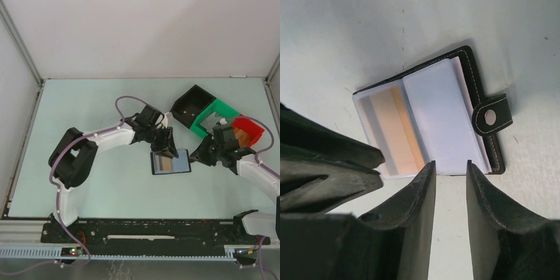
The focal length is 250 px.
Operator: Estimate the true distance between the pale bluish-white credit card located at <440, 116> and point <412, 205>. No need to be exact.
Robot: 13 centimetres
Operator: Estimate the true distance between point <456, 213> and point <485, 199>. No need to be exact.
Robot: 18 centimetres
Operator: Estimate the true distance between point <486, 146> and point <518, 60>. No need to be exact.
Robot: 7 centimetres
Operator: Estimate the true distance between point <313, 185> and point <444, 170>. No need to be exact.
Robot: 11 centimetres
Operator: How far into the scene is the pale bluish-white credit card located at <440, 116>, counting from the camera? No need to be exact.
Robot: 21 centimetres
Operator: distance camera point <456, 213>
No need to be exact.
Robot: 26 centimetres
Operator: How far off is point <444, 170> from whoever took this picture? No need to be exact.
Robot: 23 centimetres
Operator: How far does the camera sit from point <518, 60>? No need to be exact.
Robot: 16 centimetres
